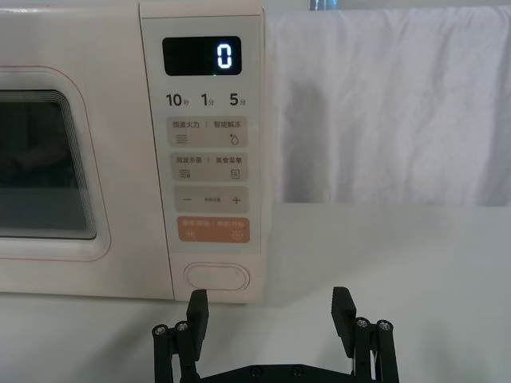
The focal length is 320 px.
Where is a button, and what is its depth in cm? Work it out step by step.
Pixel: (216, 276)
Opposite edges: (184, 276), (249, 276)
Span in the image = 249 - 184 = 65 px
Actual span ≈ 5.8 cm
Depth = focal length × actual span / span in the image = 320 × 5.8 / 65 = 28.6 cm
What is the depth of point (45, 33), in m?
0.210
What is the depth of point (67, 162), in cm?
25.1
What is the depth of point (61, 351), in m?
0.250
